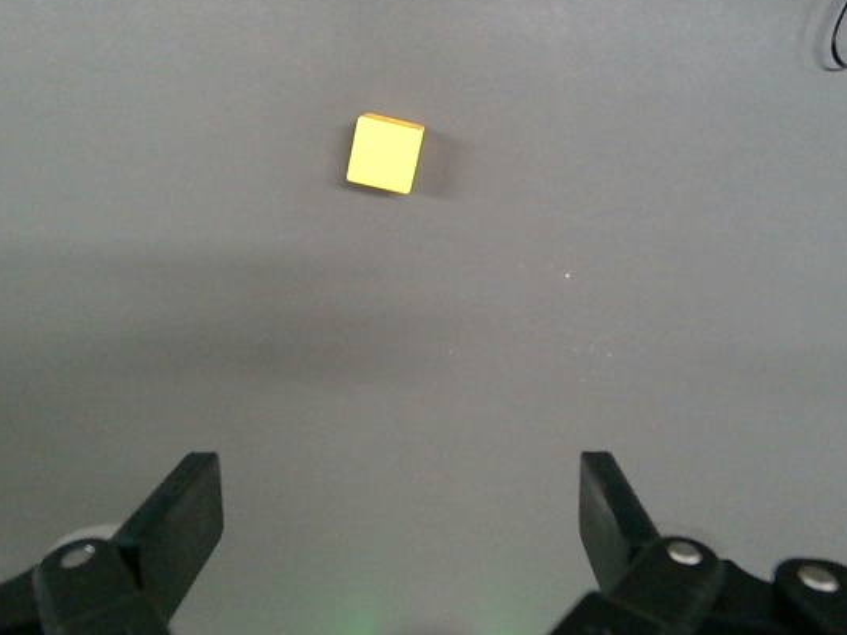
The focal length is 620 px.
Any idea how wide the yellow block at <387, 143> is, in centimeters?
4.9 cm
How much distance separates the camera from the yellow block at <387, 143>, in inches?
18.2 in
